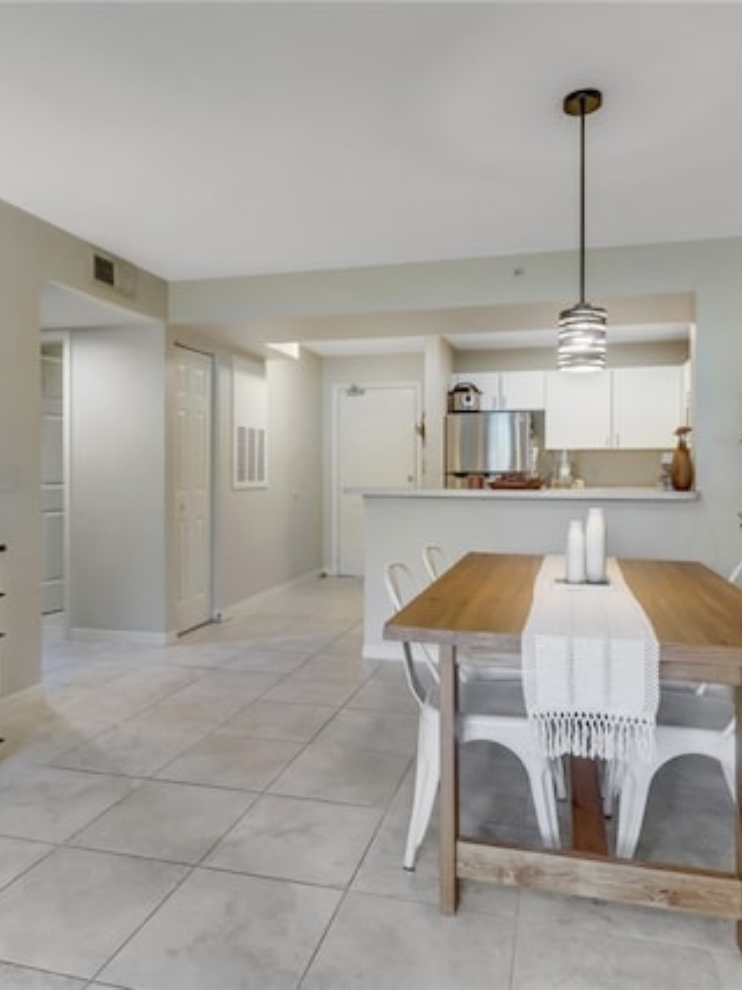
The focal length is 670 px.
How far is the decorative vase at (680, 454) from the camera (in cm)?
378.9
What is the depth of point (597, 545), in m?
2.492
